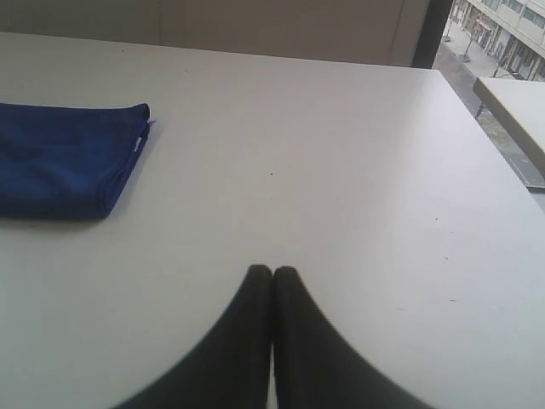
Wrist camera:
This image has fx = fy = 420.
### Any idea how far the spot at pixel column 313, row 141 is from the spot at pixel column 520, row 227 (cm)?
22.6 cm.

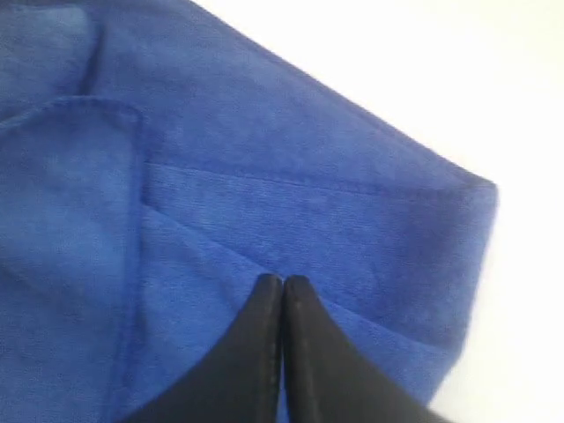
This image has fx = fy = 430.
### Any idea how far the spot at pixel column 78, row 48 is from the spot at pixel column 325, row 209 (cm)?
14.5 cm.

